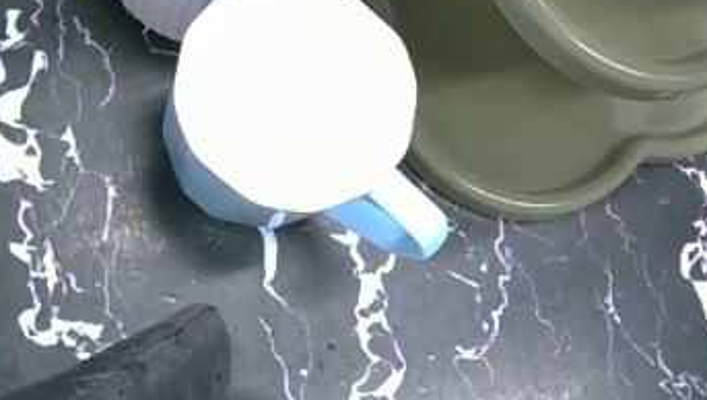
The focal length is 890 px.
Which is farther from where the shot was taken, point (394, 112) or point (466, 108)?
point (466, 108)

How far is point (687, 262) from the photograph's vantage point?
18.73 inches

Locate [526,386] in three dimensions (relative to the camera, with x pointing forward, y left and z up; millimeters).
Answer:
(441, -88, -94)

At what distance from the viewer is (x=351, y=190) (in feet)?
1.023

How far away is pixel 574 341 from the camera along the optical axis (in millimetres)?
451

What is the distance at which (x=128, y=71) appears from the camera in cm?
41.1

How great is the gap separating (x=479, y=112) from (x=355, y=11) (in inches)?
5.71

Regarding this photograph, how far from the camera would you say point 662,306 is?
1.535 feet

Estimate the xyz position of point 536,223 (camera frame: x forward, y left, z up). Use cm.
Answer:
(45.4, -9.6, -1.2)

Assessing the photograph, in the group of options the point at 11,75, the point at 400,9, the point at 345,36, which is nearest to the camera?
the point at 345,36

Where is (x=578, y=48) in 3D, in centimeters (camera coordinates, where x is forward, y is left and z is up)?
(30.6, -7.9, 5.3)

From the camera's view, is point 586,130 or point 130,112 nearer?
point 130,112

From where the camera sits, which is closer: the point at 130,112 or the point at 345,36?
the point at 345,36

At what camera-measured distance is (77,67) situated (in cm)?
40.5

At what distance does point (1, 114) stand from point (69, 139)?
27 millimetres

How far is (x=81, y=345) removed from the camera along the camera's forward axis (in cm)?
39.1

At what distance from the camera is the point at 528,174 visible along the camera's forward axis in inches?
17.79

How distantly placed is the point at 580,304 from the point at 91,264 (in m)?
0.235

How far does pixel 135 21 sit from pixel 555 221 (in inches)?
8.78

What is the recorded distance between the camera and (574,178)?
1.503ft

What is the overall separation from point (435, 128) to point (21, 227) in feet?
0.615

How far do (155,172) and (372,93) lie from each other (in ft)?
0.430

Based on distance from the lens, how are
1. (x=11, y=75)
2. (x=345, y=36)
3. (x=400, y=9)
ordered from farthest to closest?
(x=400, y=9) > (x=11, y=75) > (x=345, y=36)
